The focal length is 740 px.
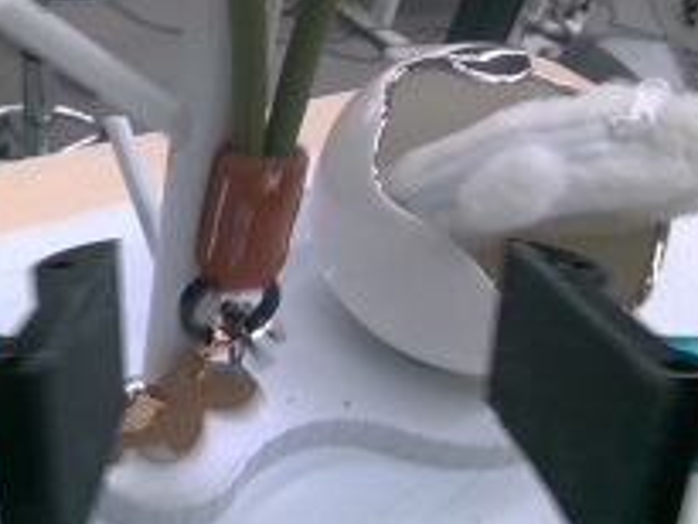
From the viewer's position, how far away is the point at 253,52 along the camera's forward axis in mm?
149

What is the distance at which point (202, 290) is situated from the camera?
0.597 feet

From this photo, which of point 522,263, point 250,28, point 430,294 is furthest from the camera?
point 430,294

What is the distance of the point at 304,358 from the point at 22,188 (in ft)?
0.570

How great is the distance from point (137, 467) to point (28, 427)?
0.170 metres

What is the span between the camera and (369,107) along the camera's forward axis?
27.1 centimetres

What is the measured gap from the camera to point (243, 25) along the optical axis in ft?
0.477

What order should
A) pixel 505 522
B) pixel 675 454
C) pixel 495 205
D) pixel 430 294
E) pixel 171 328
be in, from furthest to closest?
pixel 505 522, pixel 430 294, pixel 495 205, pixel 171 328, pixel 675 454

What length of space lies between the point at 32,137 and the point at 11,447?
123.2 cm

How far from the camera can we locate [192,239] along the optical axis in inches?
7.13

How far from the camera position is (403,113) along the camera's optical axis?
0.914 feet

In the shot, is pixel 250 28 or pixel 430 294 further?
pixel 430 294

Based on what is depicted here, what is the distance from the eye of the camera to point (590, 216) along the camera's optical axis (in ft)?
0.790

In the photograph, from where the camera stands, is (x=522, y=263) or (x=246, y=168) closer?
(x=522, y=263)

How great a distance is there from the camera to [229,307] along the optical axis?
0.189 m

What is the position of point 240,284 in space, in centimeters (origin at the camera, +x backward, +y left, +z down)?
(-17.9, 2.7, 0.5)

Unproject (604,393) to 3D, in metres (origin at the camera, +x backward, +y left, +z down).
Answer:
(-0.087, -0.028, 0.015)

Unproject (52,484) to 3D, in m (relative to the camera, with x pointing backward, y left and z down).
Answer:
(-0.075, 0.032, 0.024)

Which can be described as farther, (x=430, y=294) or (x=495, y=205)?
(x=430, y=294)

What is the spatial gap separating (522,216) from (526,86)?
0.084 metres

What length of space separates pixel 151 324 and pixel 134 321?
9.3cm

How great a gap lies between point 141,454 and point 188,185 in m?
0.107

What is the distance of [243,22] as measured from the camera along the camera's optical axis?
0.145 m
